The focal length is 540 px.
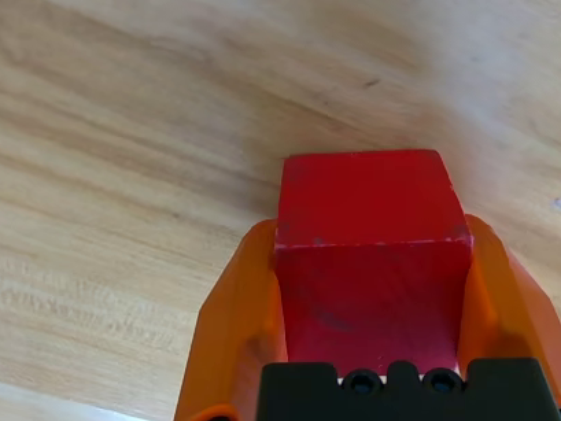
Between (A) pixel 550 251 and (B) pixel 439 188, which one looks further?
(A) pixel 550 251

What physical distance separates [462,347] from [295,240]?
45 millimetres

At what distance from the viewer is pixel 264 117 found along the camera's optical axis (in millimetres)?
139

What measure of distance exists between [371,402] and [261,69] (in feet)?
0.28

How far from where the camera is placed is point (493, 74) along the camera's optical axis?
0.13 meters

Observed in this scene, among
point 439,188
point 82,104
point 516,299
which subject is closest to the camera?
point 516,299

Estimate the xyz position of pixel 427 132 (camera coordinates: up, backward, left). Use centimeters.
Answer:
(2.0, -13.8, -3.8)

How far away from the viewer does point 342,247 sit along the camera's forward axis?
0.11 m

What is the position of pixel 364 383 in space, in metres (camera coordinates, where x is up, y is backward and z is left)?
(-0.026, -0.082, -0.013)

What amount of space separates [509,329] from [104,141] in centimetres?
10.9

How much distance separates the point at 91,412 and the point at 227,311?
132mm

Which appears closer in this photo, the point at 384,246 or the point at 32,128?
the point at 384,246

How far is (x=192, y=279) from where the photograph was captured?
6.69 inches

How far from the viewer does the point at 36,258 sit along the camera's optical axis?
0.17 meters

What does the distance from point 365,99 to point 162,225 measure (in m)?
0.07

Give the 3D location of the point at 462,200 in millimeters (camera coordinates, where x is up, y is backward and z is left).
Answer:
(3, -148, -51)

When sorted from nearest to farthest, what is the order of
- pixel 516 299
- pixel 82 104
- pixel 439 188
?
pixel 516 299, pixel 439 188, pixel 82 104

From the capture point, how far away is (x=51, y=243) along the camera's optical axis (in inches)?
6.53

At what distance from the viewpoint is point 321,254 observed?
10.7cm

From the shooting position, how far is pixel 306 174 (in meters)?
0.13

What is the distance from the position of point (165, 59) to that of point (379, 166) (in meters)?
0.06

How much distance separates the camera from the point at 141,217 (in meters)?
0.16

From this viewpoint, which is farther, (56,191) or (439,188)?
(56,191)
